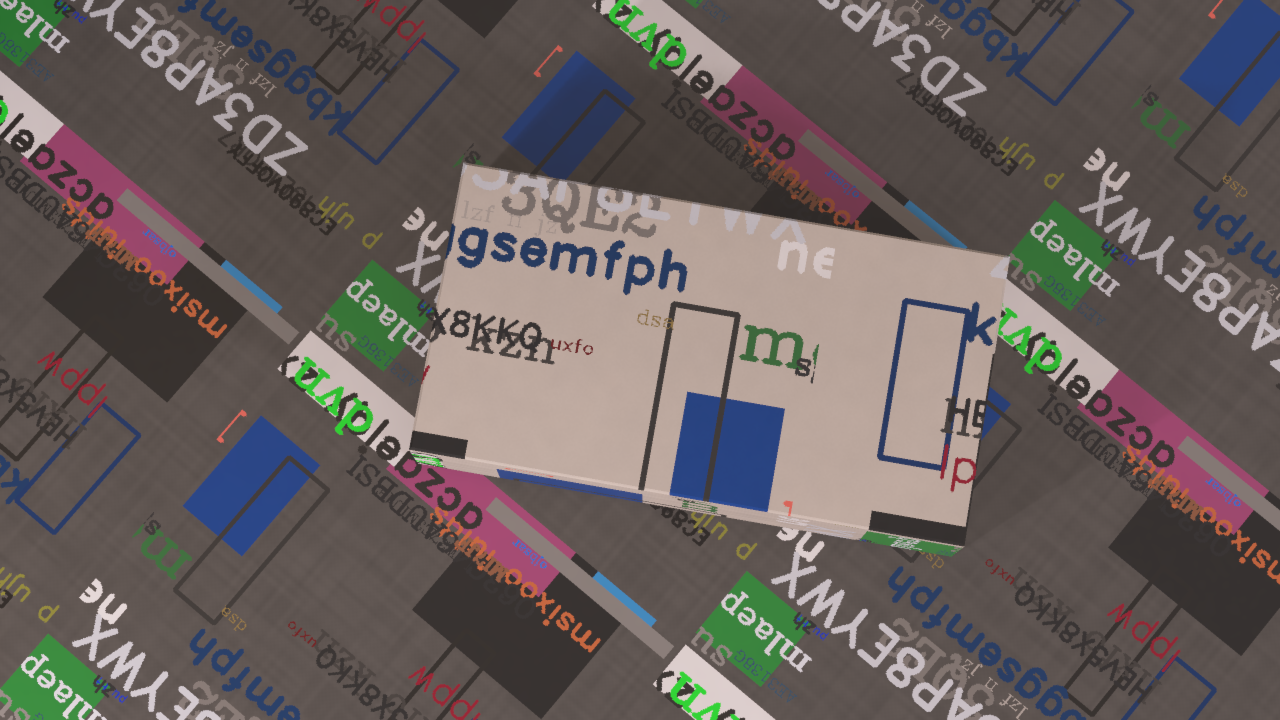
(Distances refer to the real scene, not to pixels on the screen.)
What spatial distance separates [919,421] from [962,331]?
0.03 meters

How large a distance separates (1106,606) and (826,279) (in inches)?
5.46

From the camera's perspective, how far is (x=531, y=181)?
2.802ft

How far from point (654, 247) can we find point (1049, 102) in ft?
0.48

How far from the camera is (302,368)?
882 mm

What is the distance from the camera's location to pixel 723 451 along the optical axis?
841 millimetres

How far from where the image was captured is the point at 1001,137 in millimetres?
895

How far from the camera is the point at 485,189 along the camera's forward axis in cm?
85.4

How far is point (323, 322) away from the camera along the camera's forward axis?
885mm

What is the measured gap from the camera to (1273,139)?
895 millimetres

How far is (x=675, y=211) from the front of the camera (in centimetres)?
85.3

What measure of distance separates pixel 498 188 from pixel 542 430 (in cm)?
7.7

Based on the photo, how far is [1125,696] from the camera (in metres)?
0.87

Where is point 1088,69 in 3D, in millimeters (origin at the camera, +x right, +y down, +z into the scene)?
(147, -95, 898)

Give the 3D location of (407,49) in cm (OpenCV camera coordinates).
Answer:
(-7.6, -10.2, 89.9)

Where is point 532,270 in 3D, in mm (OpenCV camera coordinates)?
(-33, -28, 850)

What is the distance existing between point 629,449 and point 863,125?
0.14m

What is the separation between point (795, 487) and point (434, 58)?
0.19 metres
